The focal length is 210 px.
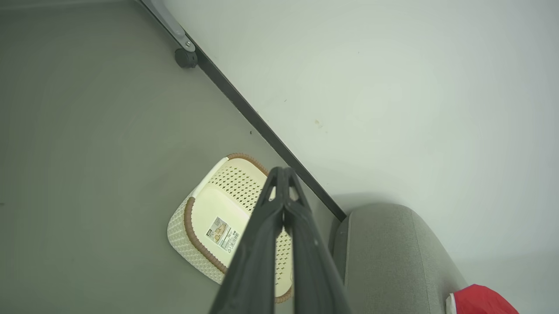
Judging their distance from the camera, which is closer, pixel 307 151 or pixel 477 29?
pixel 477 29

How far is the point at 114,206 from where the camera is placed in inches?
15.70

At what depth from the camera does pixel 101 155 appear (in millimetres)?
413

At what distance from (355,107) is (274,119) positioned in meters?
0.27

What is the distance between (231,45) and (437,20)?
0.53 metres

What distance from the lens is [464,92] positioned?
20.53 inches

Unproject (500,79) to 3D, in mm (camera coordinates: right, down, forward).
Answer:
(527, -211, 479)

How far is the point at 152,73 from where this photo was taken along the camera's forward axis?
1.847ft

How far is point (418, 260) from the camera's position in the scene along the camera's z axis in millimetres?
569

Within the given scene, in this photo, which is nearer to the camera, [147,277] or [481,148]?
[147,277]

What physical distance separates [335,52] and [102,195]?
24.69 inches

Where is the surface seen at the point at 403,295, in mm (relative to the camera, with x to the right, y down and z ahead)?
(306, 320, 513)

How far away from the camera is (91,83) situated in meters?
0.44

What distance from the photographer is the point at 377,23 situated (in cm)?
49.5

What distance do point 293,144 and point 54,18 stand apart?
697mm

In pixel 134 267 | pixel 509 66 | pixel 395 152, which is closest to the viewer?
pixel 134 267

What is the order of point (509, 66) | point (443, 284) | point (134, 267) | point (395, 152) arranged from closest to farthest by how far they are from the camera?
point (134, 267), point (509, 66), point (443, 284), point (395, 152)

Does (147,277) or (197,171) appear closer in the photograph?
(147,277)

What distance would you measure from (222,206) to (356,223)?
48.8 cm

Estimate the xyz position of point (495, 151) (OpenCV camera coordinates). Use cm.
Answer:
(61.3, -4.4, 57.7)

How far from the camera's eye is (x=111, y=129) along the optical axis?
1.451 feet

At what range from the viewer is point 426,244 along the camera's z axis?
0.62 m

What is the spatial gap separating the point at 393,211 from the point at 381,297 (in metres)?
0.29
